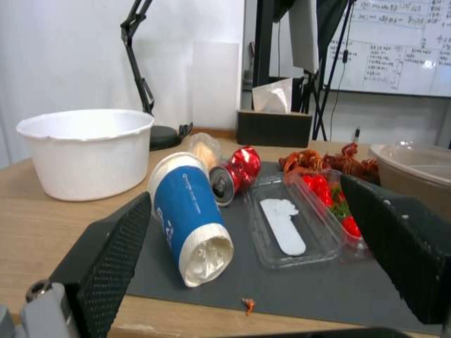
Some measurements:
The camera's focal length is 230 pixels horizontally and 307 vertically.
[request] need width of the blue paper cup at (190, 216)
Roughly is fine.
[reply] 0.07 meters
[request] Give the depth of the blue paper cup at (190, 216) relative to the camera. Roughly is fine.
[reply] 0.25 meters
